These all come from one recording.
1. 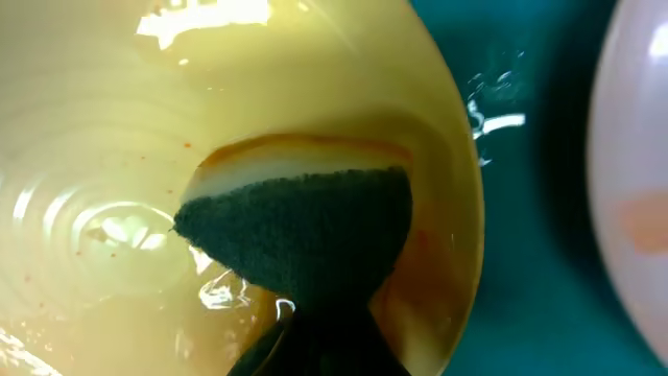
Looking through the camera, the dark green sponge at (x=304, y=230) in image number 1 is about 7.4 centimetres away.
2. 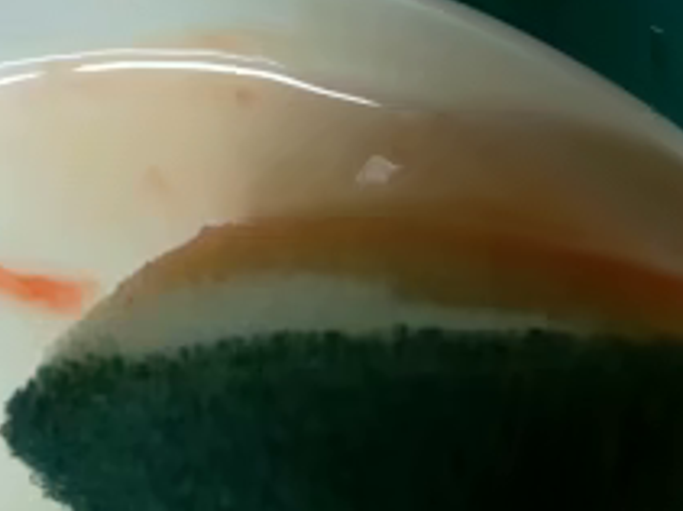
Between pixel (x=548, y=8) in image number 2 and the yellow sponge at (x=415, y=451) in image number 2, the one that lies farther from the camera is pixel (x=548, y=8) in image number 2.
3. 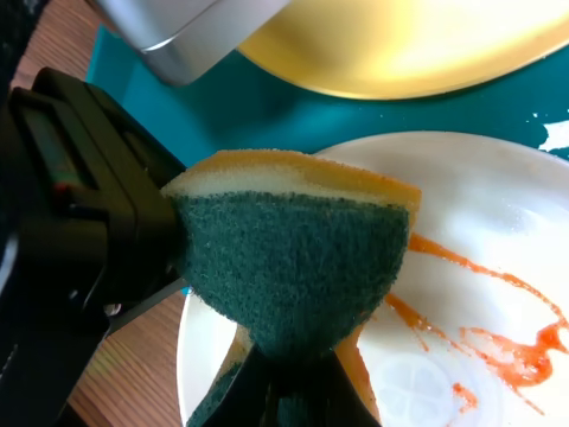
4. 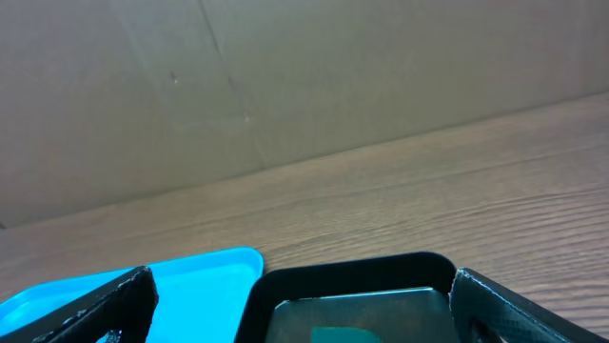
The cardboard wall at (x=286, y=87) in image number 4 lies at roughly 57.5 centimetres from the camera.
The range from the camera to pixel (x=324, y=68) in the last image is 55.5 centimetres.
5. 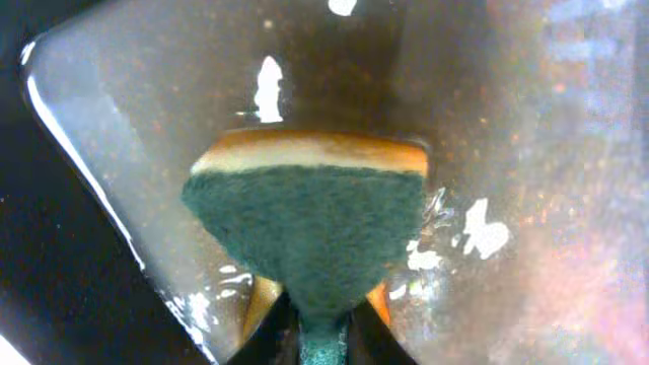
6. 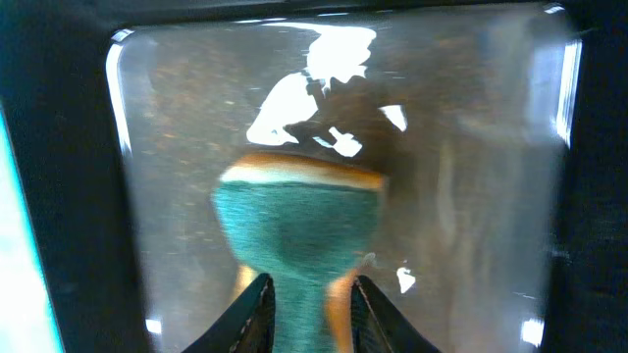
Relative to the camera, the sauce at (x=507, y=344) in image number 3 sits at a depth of 13.2 centimetres.
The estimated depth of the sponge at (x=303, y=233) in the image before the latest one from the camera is 7.5 centimetres.
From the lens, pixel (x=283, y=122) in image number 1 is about 8.6 centimetres away.
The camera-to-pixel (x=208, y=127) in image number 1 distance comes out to 8.8 centimetres.
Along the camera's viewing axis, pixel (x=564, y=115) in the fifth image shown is 8.8 centimetres out.
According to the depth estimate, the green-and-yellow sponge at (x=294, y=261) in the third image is 7.6 centimetres from the camera.
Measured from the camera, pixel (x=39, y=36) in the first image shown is 8.0 centimetres away.
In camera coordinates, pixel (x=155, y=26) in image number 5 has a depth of 8.2 centimetres.
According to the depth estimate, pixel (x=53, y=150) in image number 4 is 67.3 centimetres from the camera.
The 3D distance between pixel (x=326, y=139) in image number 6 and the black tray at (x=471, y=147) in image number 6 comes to 5.5 centimetres.
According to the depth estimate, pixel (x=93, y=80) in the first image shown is 8.4 centimetres from the camera.
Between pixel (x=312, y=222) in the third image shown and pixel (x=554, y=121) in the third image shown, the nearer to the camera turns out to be pixel (x=312, y=222) in the third image shown.
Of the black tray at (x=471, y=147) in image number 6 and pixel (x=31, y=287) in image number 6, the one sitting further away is pixel (x=31, y=287) in image number 6.
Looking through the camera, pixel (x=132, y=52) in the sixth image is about 12.3 centimetres away.
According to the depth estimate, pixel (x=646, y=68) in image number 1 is 8.5 centimetres from the camera.
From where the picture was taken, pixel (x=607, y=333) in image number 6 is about 10.2 centimetres away.
